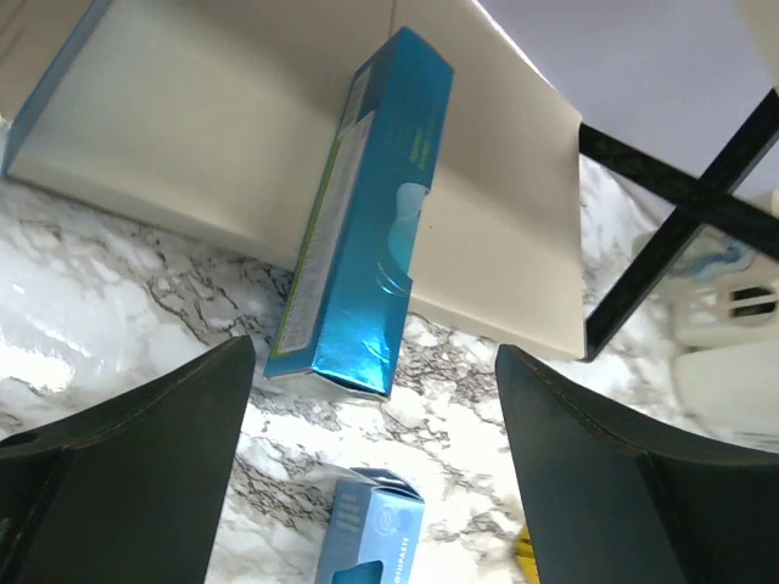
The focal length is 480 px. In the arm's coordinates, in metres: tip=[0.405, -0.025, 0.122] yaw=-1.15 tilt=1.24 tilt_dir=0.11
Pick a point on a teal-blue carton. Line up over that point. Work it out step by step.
Teal-blue carton: at (336, 346)
Where the gripper would land: (309, 367)
Offset right in the picture ≈ 0.010 m
Offset up in the picture ≈ 0.009 m
Picture right, in the arm's axes = (cos(yaw), sin(yaw)) = (cos(-1.15), sin(-1.15)) = (0.408, -0.913)
Picture up, in the arm's axes = (-sin(yaw), cos(yaw)) = (0.913, 0.408)
Move = offset right * picture right + offset up * picture up = 0.010 * (0.408, -0.913) + 0.009 * (0.913, 0.408) = (0.012, -0.005) m
Goal = tip + move = (0.405, -0.025) + (0.012, -0.005) = (0.417, -0.030) m
Length of the move = sqrt(0.012^2 + (-0.005)^2) = 0.013 m
Already lined up (within 0.02 m)? 0.013 < 0.02, so yes
